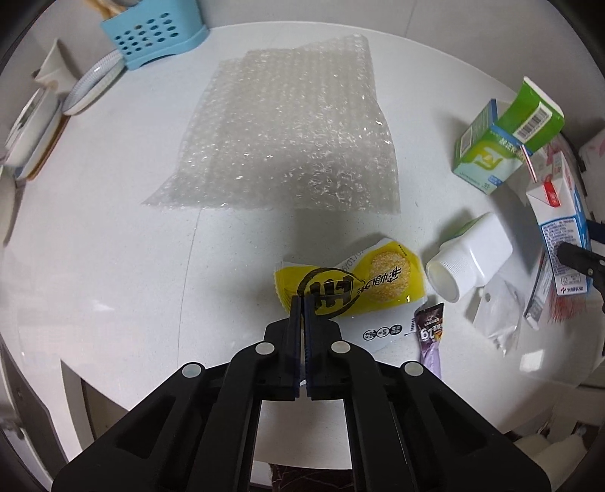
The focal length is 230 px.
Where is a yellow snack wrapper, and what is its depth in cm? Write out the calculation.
Pixel: (381, 277)
Opposite edges: (344, 260), (357, 314)
Apparent size = sqrt((357 - 344)^2 + (314 - 260)^2) = 56 px
Physical size ≈ 3.4 cm
Depth = focal length * physical size / apparent size = 230 * 3.4 / 56 = 14.0 cm
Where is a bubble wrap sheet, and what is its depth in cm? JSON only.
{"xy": [286, 128], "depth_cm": 18.6}
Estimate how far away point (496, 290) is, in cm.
15.2
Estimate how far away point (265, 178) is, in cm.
17.6
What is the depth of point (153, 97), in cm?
20.8
